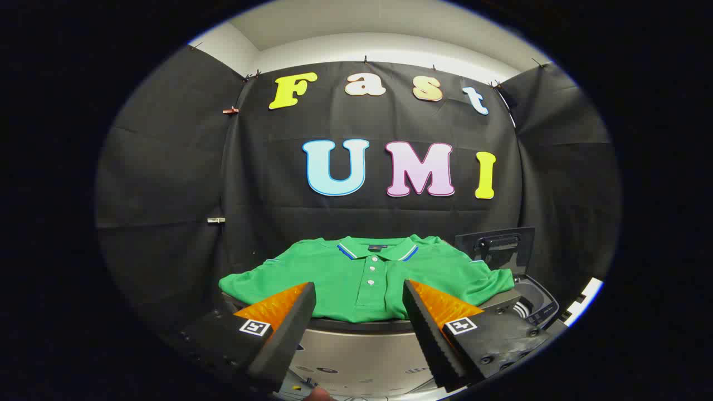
[request] What's the depth to point x=392, y=111?
[reply] About 81.7 cm.
[request] what depth is point x=322, y=170 at
[reply] About 83.6 cm.
[request] Based on this photo, what's the distance between point x=322, y=170 and point x=408, y=121?
[reply] About 53.2 cm.
[request] Could you check if point x=423, y=166 is closer to the camera than 200 cm? Reply YES or NO.
[reply] YES.
[request] From this vantage point, how far off is point x=423, y=136?
[reply] About 83.0 cm.
[request] Point x=408, y=121 — depth?
[reply] About 82.2 cm.
[request] Say the depth of point x=254, y=179.
[reply] About 80.7 cm.
